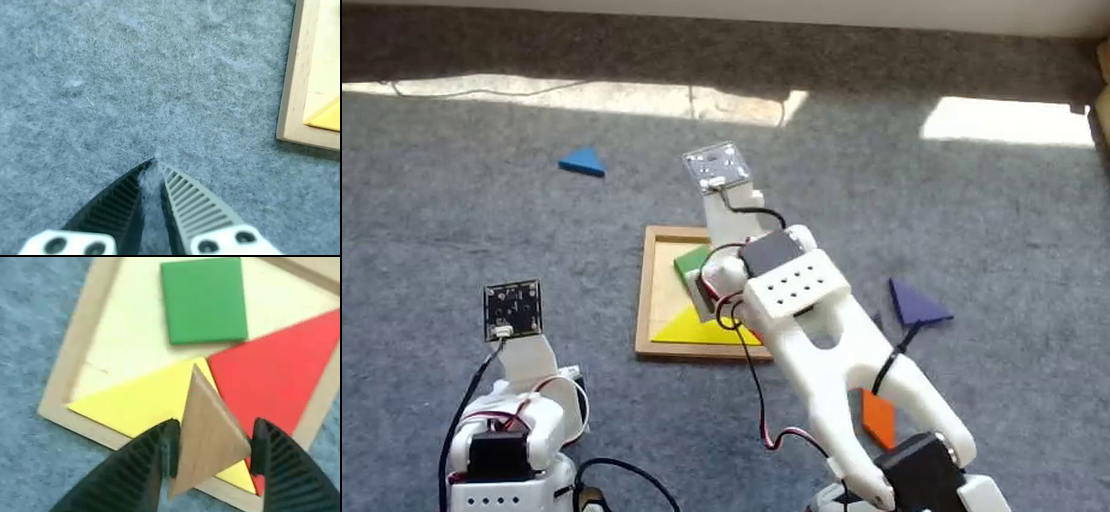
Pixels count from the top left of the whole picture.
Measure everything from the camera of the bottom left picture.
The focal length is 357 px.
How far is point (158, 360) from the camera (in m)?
0.17
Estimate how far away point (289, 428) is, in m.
0.16
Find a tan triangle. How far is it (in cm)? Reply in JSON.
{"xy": [203, 438], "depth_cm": 11.2}
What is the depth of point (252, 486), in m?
0.17
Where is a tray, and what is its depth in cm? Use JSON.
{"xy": [96, 292], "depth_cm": 15.8}
